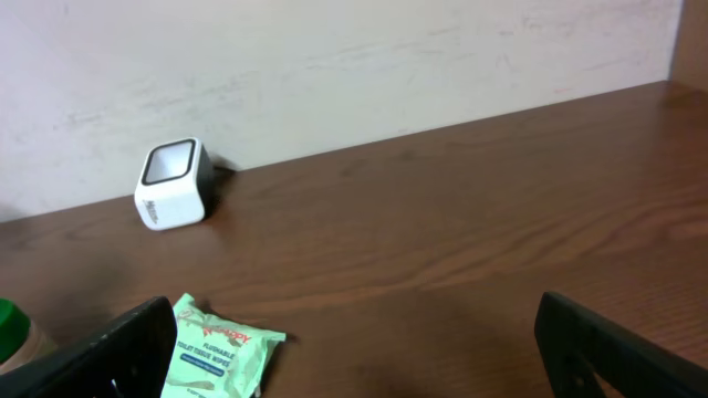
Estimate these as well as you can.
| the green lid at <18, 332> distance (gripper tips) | 32.0 centimeters |
